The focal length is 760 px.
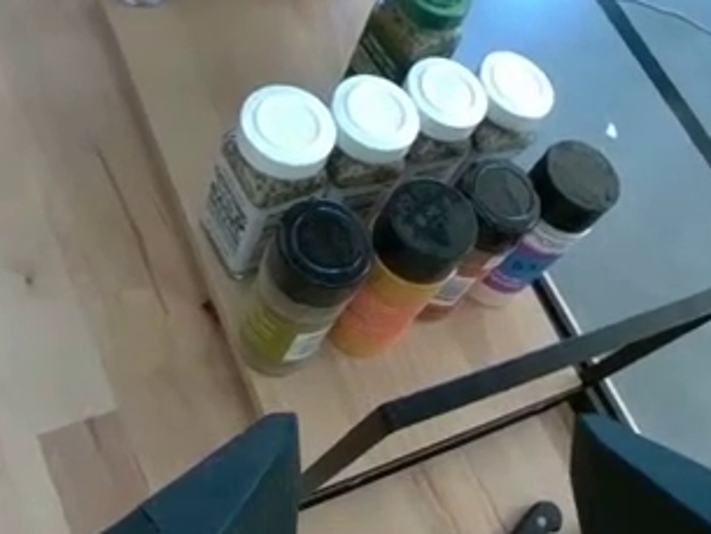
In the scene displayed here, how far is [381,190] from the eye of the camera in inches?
15.47

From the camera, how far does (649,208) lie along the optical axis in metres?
1.813

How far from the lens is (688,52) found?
7.163ft

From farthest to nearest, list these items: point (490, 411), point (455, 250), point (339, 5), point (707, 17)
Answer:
point (707, 17) > point (339, 5) > point (490, 411) > point (455, 250)

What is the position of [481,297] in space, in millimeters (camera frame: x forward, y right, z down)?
(459, 77, 19)

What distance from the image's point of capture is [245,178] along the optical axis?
0.356 metres

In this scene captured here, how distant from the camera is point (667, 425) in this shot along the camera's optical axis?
4.973 feet

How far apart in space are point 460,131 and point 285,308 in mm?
128

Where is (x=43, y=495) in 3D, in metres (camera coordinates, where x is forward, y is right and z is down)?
(0.380, -0.160, 0.117)

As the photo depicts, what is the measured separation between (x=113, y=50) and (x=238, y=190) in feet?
0.752

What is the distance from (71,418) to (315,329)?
0.151 meters

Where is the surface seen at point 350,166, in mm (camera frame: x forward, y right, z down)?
(370, -2, -48)

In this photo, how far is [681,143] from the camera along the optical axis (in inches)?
77.69

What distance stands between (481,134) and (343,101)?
0.087m

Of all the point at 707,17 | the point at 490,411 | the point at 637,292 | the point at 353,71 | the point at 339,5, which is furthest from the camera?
the point at 707,17

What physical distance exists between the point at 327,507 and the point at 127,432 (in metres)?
0.119

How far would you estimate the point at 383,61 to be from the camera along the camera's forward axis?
457mm

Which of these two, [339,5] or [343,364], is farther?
[339,5]

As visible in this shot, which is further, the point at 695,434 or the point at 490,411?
the point at 695,434

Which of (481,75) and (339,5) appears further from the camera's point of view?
(339,5)

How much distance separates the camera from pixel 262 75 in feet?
1.642

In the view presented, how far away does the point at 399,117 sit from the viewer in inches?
14.60

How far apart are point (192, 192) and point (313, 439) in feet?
0.522
